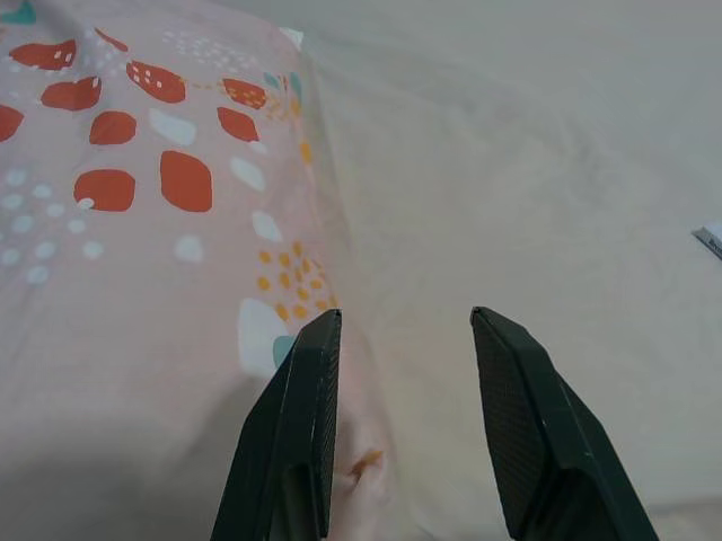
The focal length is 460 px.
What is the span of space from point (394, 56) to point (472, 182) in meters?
0.264

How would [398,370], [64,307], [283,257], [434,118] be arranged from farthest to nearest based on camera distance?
[434,118]
[398,370]
[283,257]
[64,307]

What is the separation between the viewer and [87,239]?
0.164 metres

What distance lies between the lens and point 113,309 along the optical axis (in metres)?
0.152

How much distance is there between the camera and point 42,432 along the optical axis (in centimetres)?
12.5

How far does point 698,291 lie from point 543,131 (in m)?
0.241

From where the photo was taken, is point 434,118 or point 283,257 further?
point 434,118

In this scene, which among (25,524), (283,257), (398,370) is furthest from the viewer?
(398,370)

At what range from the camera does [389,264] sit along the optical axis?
0.373 metres

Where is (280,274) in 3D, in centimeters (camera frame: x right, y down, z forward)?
(-3.7, 0.4, 20.8)

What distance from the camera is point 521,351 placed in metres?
0.088

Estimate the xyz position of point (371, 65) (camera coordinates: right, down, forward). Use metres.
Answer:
(0.014, -0.259, 0.595)

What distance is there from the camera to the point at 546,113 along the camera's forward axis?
0.554 m

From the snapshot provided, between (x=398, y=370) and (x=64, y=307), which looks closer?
(x=64, y=307)

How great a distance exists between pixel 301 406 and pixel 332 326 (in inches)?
1.00

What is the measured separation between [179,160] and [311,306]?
3.56 inches

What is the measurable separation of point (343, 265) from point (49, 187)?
223 millimetres

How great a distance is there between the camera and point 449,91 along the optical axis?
568 millimetres

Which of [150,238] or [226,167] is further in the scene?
[226,167]

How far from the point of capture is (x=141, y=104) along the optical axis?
0.740 feet

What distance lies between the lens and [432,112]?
0.536 metres

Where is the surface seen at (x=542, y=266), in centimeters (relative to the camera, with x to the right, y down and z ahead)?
(15.3, 0.2, 38.6)

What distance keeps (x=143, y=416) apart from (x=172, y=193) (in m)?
0.096
